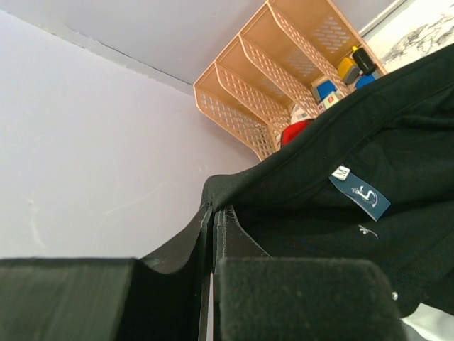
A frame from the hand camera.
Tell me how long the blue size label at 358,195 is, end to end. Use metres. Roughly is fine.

Roughly 0.04 m

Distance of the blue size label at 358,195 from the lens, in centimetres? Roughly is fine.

Roughly 20 cm

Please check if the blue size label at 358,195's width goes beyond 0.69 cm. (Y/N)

Y

